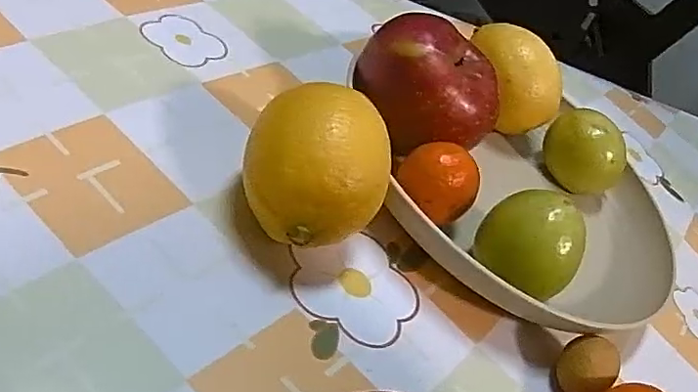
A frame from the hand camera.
Which side edge of the image does the lemon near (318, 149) fail to be nearer to than the red apple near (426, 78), left or right?
Options: right | left
-> right
Which side of the lemon is the inner side, facing the red apple, in the image, left or right?
Options: right | left
-> right
